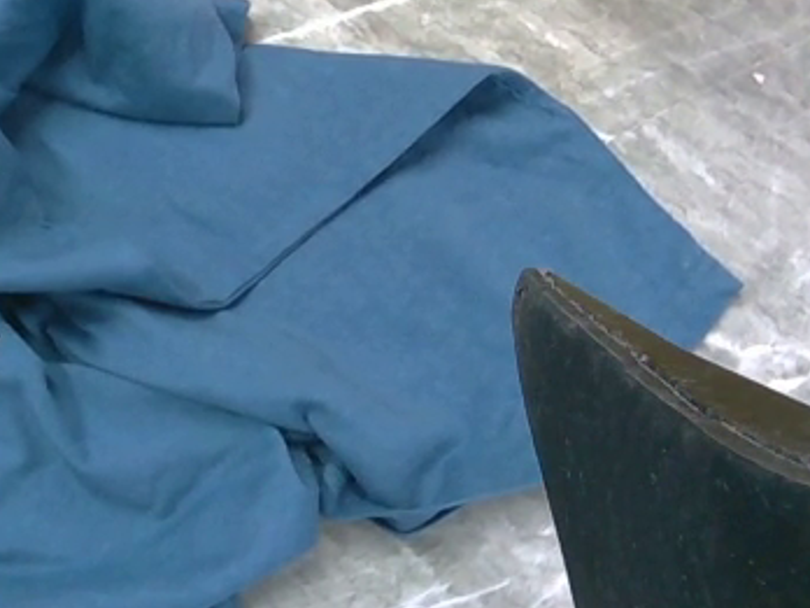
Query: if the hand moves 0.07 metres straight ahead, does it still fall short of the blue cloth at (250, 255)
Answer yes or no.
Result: yes
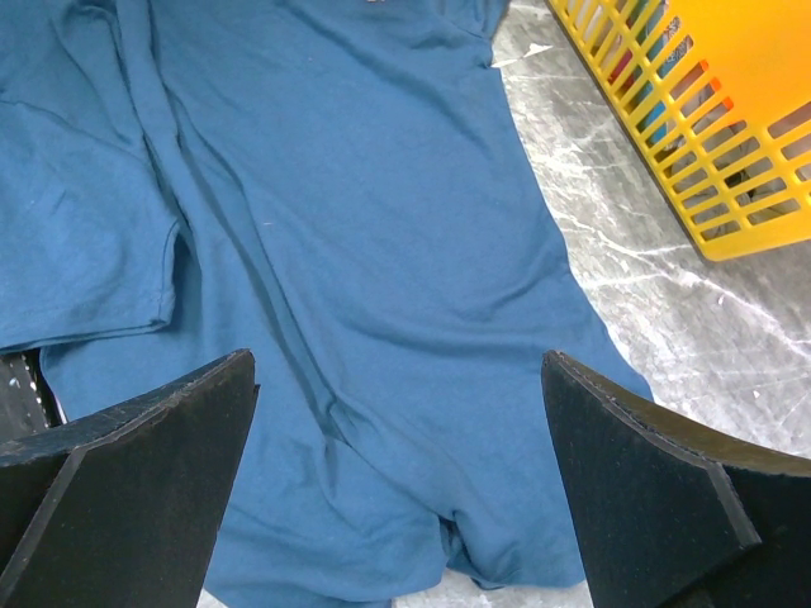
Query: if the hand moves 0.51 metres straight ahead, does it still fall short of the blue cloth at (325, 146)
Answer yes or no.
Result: no
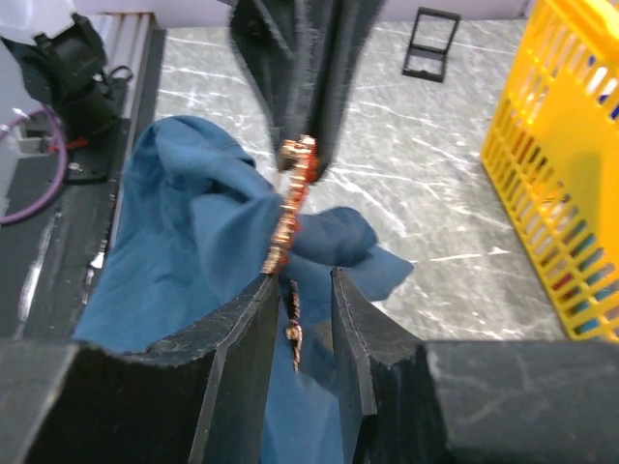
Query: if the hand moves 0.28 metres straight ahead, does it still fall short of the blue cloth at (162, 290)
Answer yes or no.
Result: no
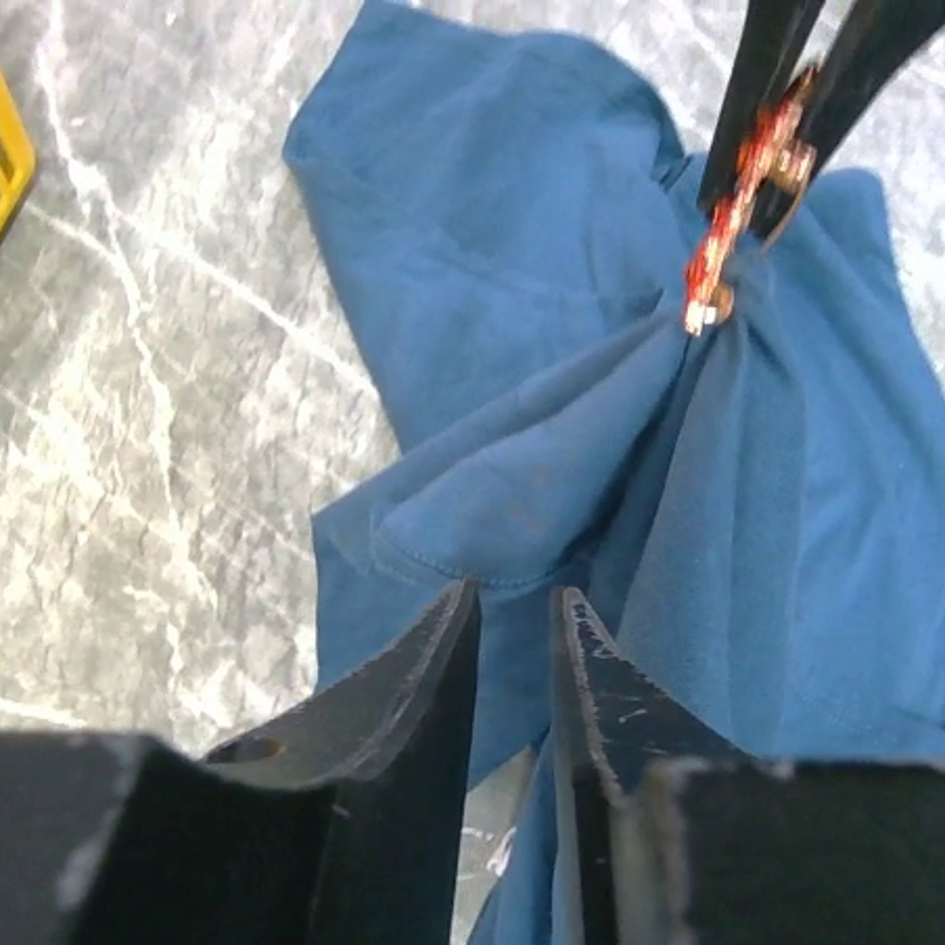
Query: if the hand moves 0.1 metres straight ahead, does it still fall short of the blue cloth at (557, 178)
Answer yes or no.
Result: yes
